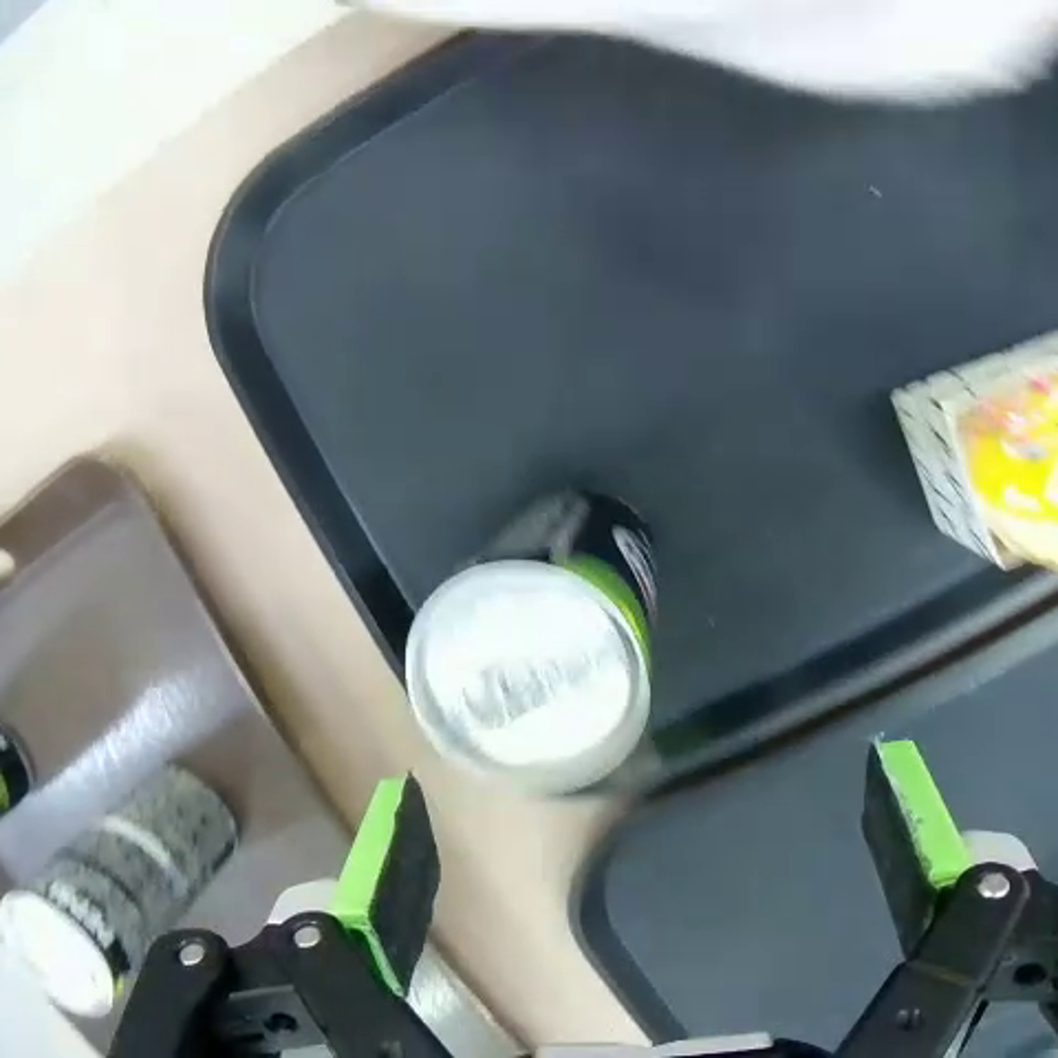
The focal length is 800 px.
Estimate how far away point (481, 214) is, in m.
0.256
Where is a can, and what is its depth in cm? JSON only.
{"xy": [530, 644], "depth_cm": 16.5}
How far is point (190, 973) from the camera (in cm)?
10.2
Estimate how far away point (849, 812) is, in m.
0.297
